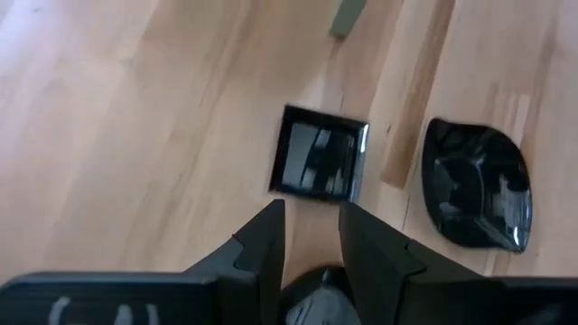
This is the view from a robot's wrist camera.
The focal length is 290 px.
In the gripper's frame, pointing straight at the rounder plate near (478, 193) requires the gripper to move down.
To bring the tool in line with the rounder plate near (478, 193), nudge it right.
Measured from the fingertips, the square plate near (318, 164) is 10.5cm away.
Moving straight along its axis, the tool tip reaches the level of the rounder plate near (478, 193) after 10.1cm.
